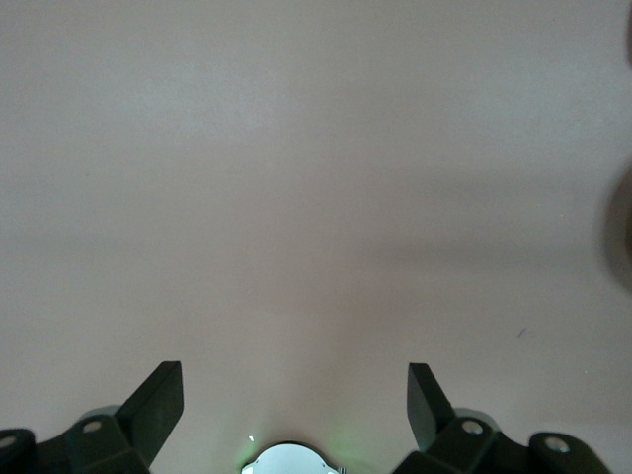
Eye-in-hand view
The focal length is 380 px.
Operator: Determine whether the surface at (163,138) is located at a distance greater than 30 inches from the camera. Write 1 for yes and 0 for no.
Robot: 0
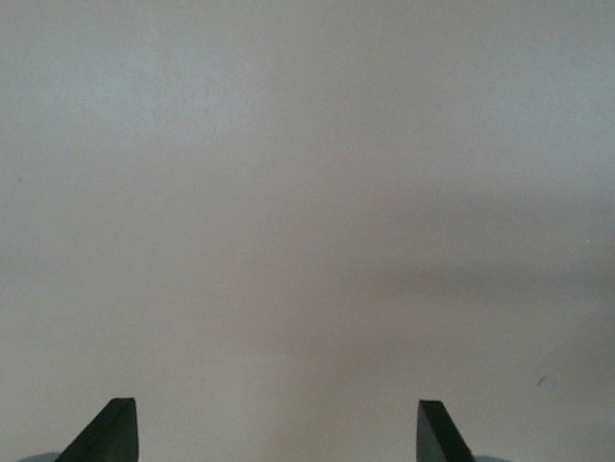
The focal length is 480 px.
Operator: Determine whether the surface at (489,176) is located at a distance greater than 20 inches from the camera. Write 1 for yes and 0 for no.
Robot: 1
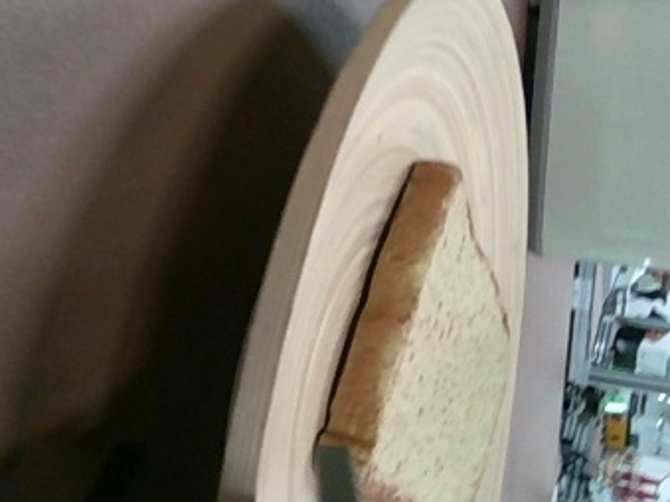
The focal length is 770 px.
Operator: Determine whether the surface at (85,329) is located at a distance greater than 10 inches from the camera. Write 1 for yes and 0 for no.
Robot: 0
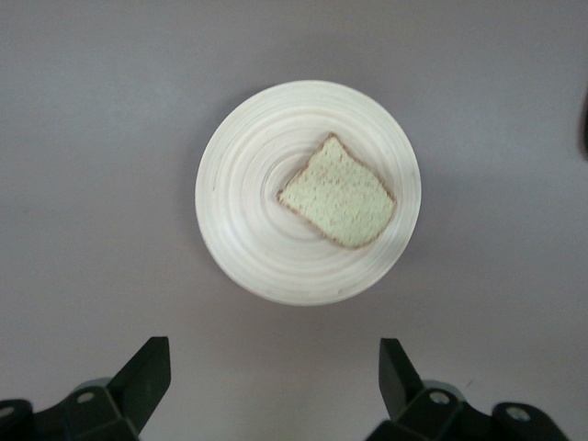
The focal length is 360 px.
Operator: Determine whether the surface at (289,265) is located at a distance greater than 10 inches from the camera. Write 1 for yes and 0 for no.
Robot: 1
